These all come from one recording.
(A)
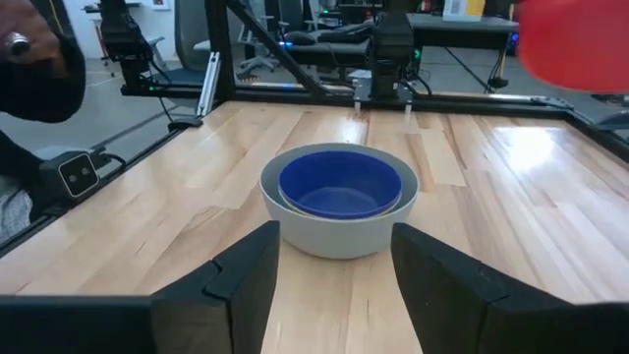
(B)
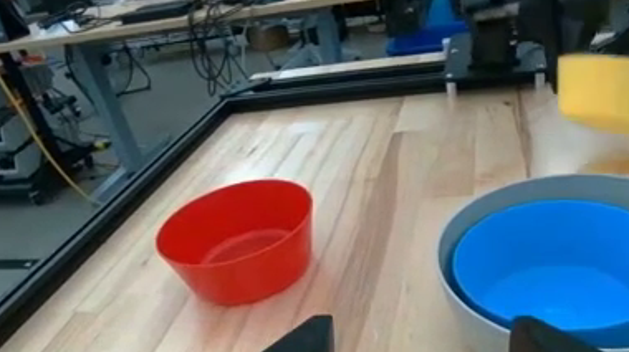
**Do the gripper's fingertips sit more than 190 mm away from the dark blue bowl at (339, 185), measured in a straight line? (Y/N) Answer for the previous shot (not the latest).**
Y

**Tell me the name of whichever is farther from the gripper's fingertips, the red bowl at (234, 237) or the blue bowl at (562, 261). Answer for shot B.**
red bowl

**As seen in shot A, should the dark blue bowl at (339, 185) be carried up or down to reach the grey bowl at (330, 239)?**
down

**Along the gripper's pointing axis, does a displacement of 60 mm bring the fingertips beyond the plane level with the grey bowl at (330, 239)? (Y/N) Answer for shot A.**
N

